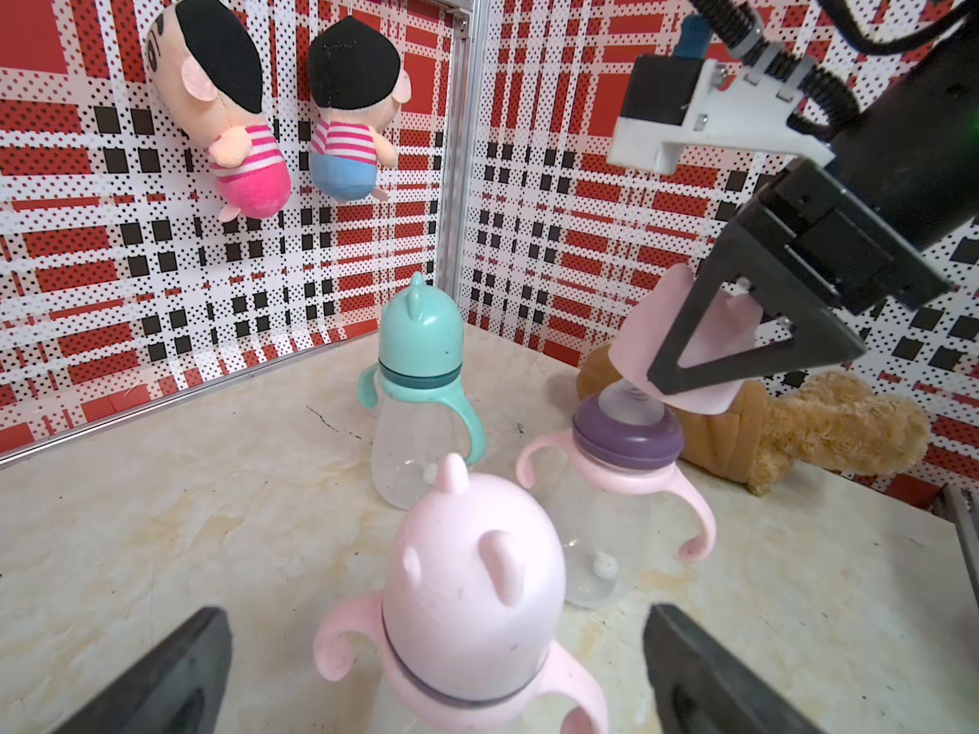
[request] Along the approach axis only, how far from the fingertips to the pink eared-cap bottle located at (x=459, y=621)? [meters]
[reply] ~0.028 m.
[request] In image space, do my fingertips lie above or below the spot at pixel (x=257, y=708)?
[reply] Above.
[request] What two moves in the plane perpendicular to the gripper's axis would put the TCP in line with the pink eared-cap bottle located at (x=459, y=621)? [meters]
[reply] Right 0.008 m, then down 0.036 m.
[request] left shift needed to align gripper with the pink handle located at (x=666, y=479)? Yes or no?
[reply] No.
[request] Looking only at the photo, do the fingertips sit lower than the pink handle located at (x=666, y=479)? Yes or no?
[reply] Yes.
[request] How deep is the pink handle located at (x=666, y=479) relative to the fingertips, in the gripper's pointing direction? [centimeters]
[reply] ~15.6 cm.
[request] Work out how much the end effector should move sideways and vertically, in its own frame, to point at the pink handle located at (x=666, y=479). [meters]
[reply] Right 0.146 m, then down 0.087 m.
